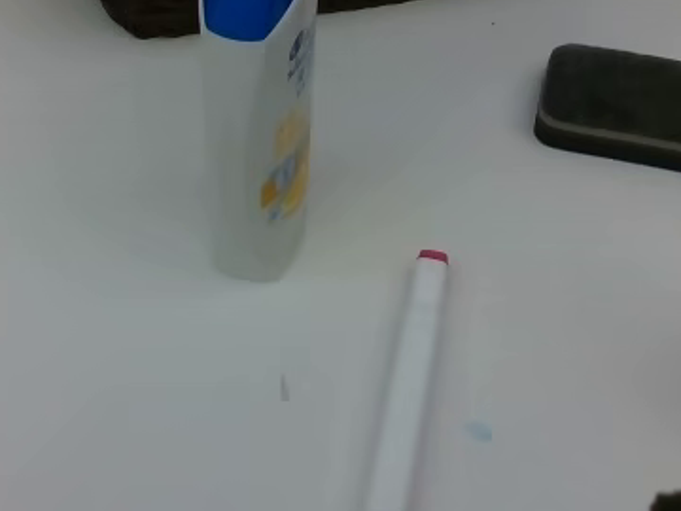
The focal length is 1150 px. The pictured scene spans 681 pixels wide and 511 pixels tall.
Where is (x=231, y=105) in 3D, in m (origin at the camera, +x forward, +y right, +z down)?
(0.298, -0.028, -0.039)

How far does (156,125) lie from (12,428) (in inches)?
5.02

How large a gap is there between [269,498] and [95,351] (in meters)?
0.07

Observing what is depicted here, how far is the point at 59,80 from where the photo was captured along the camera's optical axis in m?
0.41

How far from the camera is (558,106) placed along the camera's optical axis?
0.40 meters

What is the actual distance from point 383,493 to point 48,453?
0.306 feet

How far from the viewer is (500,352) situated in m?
0.35

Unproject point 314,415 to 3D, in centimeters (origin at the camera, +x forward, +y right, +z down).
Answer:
(33.0, -0.7, 4.6)

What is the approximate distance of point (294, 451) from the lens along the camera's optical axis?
1.060ft

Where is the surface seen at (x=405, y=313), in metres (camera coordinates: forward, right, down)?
(0.353, 0.020, 0.018)

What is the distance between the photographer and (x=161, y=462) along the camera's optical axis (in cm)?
31.8

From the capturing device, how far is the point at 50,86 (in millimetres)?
411

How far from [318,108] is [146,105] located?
0.06m

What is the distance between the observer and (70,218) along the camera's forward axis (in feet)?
1.22

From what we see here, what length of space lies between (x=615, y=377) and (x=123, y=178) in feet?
0.56

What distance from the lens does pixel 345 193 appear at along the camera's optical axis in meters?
0.39

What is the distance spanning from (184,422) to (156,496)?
24mm

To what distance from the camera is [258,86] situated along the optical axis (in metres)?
0.29
